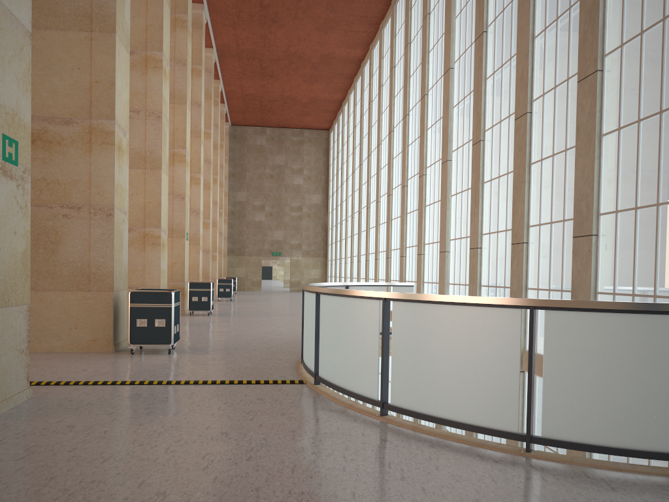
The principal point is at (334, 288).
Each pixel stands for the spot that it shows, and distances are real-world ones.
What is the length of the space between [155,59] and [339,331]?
50.8ft

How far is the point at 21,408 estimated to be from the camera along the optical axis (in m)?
8.24

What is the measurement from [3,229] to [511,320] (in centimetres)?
685

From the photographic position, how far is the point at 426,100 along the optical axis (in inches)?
999

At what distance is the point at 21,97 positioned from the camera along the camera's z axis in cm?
849

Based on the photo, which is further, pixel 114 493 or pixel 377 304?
pixel 377 304

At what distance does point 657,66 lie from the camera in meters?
10.7

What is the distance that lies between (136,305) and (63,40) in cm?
654

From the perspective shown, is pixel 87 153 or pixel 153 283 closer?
pixel 87 153

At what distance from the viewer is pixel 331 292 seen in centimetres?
941

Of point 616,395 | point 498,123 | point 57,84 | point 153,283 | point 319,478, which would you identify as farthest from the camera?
point 153,283

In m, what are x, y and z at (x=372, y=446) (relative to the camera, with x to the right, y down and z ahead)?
(0.45, 1.84, 6.77)

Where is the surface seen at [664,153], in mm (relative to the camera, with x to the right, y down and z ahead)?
(5957, -2439, 10449)

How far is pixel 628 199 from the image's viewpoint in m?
11.4

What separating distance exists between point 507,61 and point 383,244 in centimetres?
1789

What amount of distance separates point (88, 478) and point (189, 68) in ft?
84.8

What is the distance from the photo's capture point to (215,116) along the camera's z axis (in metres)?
46.3

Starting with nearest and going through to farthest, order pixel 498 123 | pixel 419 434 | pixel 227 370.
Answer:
1. pixel 419 434
2. pixel 227 370
3. pixel 498 123

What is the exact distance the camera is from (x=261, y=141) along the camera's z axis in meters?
61.0

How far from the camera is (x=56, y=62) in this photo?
1373 cm

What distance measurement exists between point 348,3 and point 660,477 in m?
32.5

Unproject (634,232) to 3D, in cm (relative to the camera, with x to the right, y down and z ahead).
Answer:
(581, -109, 1119)

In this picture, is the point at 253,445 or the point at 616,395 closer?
the point at 616,395
